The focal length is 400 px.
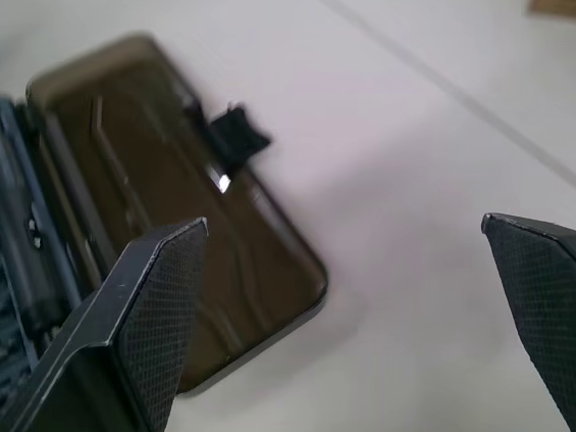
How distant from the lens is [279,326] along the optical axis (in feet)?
0.52

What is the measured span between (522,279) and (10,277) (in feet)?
0.63

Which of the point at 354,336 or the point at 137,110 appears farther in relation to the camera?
the point at 137,110

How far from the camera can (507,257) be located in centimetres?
9.2

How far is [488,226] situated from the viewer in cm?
10.2

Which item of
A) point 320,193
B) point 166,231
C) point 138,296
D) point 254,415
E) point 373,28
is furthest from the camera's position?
point 373,28

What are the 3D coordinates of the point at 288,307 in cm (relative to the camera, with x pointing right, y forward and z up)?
(0.0, 16.2, -3.7)

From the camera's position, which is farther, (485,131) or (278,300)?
(485,131)

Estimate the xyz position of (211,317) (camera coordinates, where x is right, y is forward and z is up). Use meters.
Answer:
(-0.031, 0.164, -0.041)

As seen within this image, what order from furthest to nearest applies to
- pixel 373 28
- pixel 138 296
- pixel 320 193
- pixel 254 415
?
pixel 373 28 > pixel 320 193 > pixel 254 415 > pixel 138 296

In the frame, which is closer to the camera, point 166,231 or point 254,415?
point 166,231

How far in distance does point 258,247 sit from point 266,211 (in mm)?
19

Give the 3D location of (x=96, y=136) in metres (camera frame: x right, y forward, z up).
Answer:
(-0.107, 0.223, 0.044)

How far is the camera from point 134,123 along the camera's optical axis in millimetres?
226

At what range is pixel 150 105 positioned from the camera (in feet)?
0.76

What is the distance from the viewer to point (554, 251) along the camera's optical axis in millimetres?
75

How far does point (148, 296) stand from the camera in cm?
6.7

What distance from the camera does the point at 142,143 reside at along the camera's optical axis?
8.57 inches

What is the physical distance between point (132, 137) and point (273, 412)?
15.9 centimetres

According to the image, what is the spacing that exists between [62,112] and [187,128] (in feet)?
0.26

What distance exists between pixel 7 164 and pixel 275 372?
173mm

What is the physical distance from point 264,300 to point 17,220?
0.404ft

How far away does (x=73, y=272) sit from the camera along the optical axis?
17.2 cm
